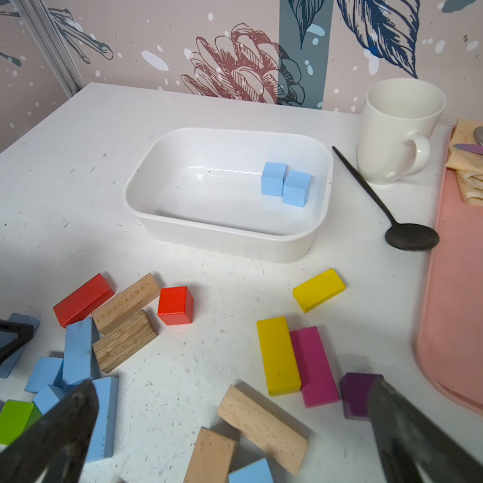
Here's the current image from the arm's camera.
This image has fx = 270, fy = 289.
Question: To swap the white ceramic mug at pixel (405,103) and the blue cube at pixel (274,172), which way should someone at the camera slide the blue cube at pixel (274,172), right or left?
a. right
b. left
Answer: a

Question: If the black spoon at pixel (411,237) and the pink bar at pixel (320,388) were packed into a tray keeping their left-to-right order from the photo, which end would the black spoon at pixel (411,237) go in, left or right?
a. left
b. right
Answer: b

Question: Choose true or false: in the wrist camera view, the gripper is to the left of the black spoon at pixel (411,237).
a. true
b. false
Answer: a

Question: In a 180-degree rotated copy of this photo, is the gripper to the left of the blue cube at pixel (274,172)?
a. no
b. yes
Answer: a

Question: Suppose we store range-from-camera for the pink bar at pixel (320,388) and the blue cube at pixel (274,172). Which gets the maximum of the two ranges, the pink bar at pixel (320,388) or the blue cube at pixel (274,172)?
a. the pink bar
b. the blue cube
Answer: b

